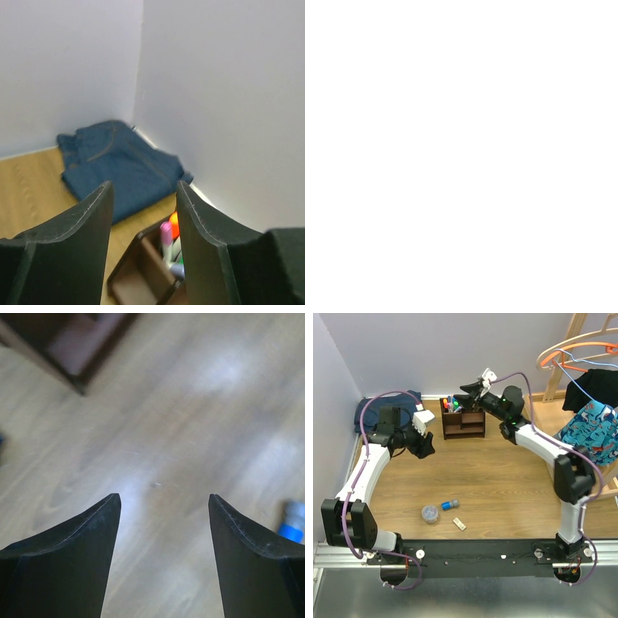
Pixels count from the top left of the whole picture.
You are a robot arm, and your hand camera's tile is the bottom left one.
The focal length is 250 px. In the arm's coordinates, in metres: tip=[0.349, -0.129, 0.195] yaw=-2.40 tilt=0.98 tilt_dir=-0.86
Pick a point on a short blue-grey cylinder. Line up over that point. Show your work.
Short blue-grey cylinder: at (293, 520)
Where the gripper would land: (165, 496)
Offset right in the picture ≈ 0.161 m
Offset up in the picture ≈ -0.031 m
Picture right, in the arm's axes = (cos(yaw), sin(yaw)) = (cos(-2.40), sin(-2.40)) = (-0.737, -0.675)
Picture up, in the arm's axes = (-sin(yaw), cos(yaw)) = (0.675, -0.737)
Move = offset right × picture right + offset up × picture up = 0.161 × (-0.737, -0.675) + (-0.031) × (0.675, -0.737) = (-0.140, -0.086) m
Goal = tip + move = (0.349, -0.129) + (-0.140, -0.086) = (0.209, -0.215) m
Distance to move = √((-0.140)² + (-0.086)²) = 0.164 m
Lined up before moving (within 0.02 m)? 0.164 ≥ 0.02, so no
